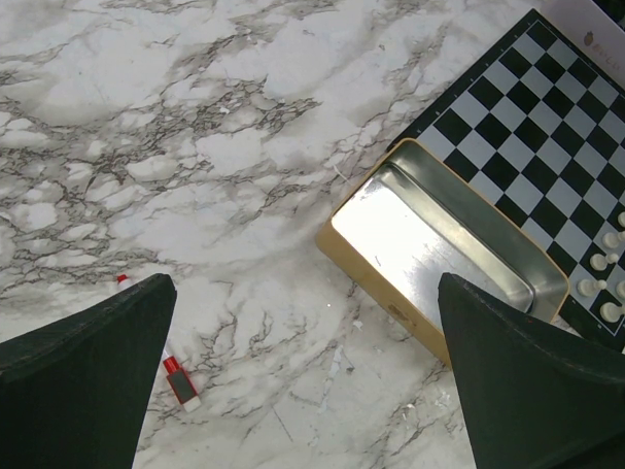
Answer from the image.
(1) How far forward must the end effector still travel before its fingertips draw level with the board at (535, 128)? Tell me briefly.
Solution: 29.3 cm ahead.
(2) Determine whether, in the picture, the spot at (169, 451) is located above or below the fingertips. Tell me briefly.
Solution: In the picture, the spot at (169, 451) is below the fingertips.
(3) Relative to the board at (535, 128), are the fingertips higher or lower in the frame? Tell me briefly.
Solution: The fingertips are lower in the frame.
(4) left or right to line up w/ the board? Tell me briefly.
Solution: Right for the board.
